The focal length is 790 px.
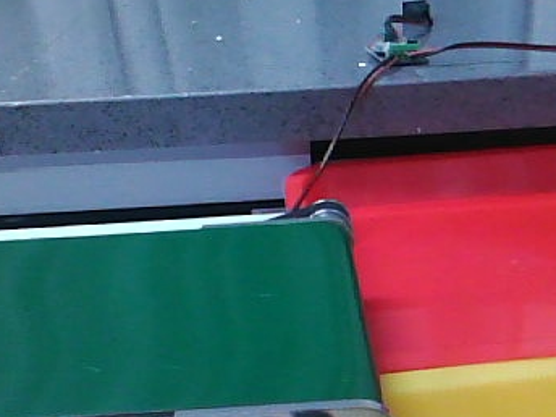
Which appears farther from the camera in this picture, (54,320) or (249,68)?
(249,68)

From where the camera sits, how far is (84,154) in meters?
0.576

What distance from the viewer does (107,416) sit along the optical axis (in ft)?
0.943

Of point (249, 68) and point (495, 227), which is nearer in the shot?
point (495, 227)

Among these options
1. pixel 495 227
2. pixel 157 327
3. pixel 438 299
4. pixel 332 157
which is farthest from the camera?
pixel 332 157

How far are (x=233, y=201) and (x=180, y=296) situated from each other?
0.248 meters

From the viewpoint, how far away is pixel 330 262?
14.96 inches

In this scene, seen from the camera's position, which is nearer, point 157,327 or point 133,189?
point 157,327

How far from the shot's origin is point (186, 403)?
290 mm

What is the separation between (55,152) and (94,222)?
0.221ft

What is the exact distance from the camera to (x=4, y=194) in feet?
1.954

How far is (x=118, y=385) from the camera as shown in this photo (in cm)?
30.2

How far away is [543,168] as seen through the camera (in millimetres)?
577

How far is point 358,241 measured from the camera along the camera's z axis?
54.3 centimetres

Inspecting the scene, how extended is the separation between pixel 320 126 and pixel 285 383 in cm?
29.1

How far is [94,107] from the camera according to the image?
55.1cm

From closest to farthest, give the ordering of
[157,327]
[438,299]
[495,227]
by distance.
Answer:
[157,327]
[438,299]
[495,227]

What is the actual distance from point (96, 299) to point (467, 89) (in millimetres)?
307

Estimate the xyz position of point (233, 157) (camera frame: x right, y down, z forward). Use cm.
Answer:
(-3.3, -3.7, 58.6)

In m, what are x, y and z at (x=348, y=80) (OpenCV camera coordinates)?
(0.049, -0.089, 0.559)

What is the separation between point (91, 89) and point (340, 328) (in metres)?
0.320

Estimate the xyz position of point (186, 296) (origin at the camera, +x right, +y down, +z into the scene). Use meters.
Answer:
(-0.041, 0.040, 0.359)

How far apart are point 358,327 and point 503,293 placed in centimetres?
17.5
